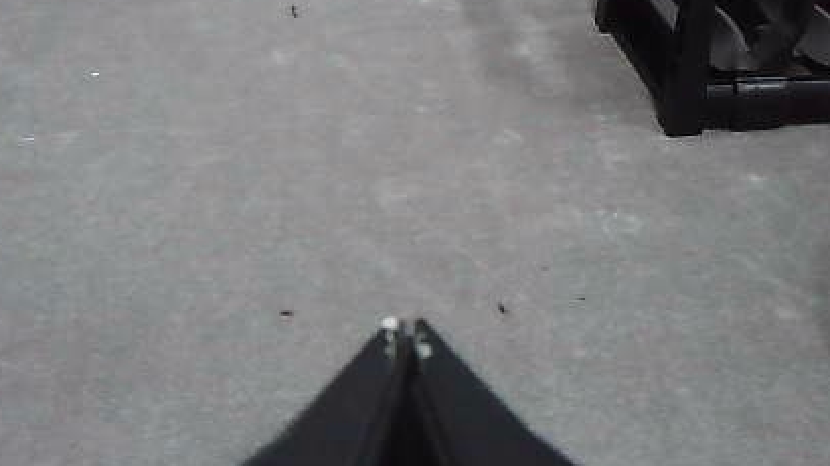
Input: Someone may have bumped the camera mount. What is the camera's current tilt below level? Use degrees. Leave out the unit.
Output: 38
